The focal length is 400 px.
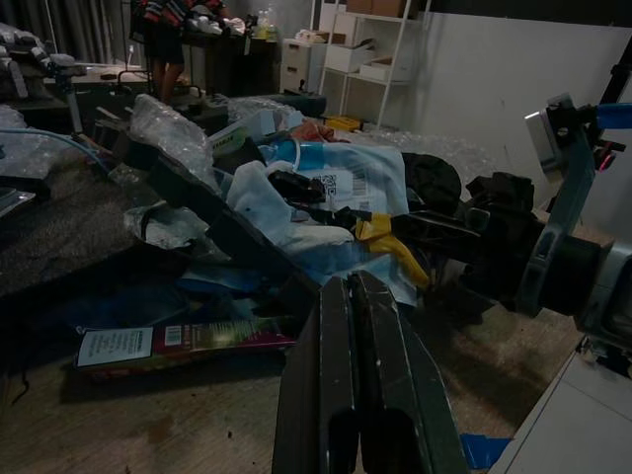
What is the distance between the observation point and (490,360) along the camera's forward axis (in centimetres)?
28.6

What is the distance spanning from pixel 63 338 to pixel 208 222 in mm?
113

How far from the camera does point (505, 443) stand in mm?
226

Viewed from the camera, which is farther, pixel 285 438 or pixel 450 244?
pixel 450 244

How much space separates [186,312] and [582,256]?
259mm

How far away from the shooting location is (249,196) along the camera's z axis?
0.316 metres

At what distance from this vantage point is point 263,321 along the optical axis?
267 mm

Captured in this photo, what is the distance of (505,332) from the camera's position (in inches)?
12.40

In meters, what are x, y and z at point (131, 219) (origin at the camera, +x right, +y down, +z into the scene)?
(-0.121, -0.009, 0.256)

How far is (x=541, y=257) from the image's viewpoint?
0.250 metres

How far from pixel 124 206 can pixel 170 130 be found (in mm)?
105

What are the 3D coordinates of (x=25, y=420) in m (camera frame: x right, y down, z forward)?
(-0.152, 0.095, 0.205)

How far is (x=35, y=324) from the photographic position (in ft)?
0.800

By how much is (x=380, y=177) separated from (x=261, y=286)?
0.471 ft

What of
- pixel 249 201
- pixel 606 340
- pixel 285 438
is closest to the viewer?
pixel 285 438

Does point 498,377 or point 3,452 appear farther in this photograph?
point 498,377

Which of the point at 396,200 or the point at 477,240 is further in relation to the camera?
the point at 396,200

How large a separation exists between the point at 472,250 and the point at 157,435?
8.51 inches

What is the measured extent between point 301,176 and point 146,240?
0.446 ft

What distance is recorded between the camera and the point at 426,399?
67 mm

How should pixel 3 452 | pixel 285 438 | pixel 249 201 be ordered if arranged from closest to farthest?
pixel 285 438 < pixel 3 452 < pixel 249 201

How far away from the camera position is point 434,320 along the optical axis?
1.050ft

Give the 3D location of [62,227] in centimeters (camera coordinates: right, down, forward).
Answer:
(-18.1, -0.5, 28.0)
